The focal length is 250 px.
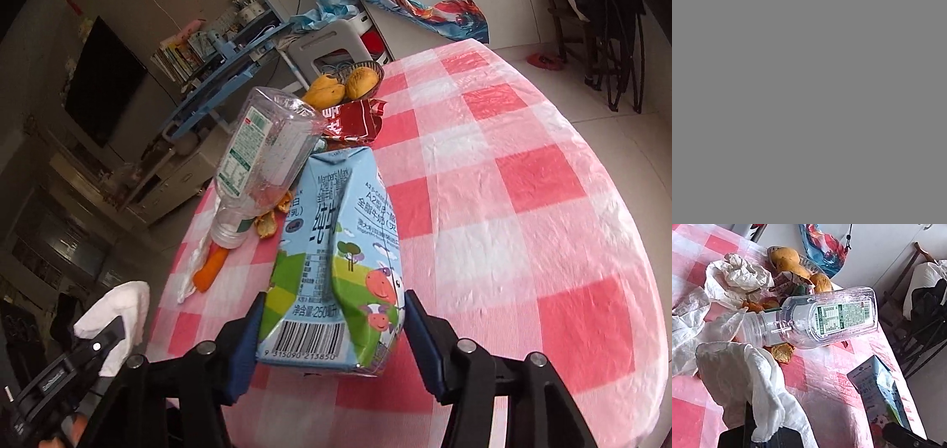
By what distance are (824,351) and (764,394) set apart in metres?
0.263

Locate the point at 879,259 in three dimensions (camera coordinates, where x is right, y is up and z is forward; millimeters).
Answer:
(452, 470, 1467)

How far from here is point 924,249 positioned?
1459 millimetres

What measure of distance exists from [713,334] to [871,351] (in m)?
0.314

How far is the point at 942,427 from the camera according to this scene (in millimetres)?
1204

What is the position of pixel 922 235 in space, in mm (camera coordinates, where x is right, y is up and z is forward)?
(754, 630, 1391)

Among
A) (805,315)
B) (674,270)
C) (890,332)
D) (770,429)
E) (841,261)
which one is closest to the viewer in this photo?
(770,429)

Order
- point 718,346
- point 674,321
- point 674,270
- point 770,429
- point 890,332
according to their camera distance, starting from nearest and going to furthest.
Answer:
point 770,429 < point 718,346 < point 674,321 < point 674,270 < point 890,332

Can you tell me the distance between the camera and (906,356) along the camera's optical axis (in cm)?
146.9

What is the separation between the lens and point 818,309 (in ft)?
0.836

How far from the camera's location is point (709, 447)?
0.163m

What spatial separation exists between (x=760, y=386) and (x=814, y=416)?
0.560 feet

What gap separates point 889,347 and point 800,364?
29.0 cm

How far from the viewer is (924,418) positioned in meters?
1.323

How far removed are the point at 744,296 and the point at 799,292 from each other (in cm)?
7.3

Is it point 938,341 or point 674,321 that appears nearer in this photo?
point 674,321

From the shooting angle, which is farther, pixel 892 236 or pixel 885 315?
pixel 885 315

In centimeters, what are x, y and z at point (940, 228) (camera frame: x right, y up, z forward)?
(89.2, 68.6, 136.6)

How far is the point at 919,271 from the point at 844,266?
493 mm

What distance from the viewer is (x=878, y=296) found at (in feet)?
5.407

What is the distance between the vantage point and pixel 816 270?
49.7 centimetres

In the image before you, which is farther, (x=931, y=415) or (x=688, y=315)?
(x=931, y=415)

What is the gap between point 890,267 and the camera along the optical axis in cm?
151.8
